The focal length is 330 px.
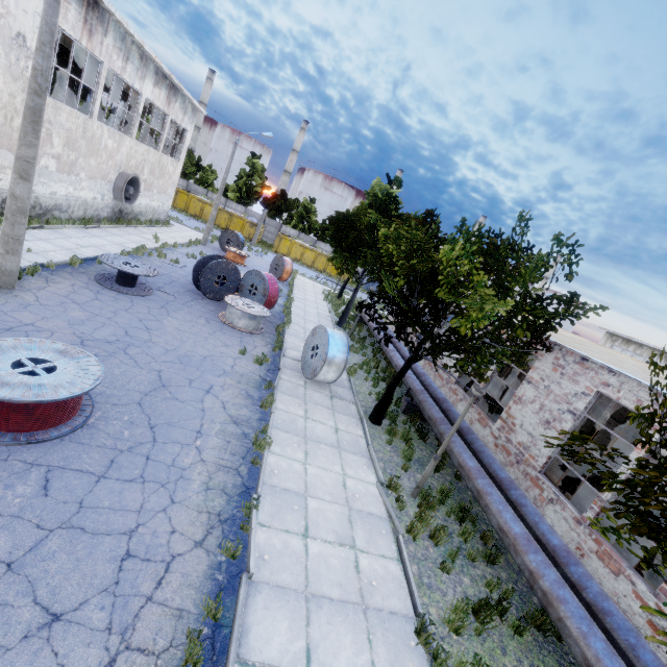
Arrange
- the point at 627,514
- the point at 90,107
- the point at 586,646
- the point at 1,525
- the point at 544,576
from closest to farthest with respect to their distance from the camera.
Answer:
the point at 1,525 < the point at 586,646 < the point at 544,576 < the point at 627,514 < the point at 90,107

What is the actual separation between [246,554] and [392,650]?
260 centimetres

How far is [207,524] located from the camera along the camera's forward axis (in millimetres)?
5582

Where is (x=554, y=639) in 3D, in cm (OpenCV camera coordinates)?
(427, 589, 643)

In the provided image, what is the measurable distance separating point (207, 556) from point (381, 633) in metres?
2.94

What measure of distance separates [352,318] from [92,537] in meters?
21.9

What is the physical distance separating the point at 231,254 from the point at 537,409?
2343cm

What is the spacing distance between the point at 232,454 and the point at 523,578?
7163 mm

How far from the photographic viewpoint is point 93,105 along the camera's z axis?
54.3 feet

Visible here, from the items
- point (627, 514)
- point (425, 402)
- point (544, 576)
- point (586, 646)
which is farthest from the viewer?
point (425, 402)

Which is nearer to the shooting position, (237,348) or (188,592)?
(188,592)

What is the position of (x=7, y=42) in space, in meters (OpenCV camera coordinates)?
(-11.23, -10.04, 11.50)

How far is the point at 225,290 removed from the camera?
16453 millimetres

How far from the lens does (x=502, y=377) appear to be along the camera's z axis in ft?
58.6

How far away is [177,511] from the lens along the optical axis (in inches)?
219

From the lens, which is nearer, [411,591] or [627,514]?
[411,591]

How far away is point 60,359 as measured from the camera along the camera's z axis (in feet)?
21.2

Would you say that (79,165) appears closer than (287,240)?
Yes

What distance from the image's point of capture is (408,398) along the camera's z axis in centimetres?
1366

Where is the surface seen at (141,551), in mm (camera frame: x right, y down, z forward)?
(-2757, 3130, 4781)

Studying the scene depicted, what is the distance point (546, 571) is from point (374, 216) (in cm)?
954

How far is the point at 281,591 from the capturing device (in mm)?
5066

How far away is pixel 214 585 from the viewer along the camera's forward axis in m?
4.79
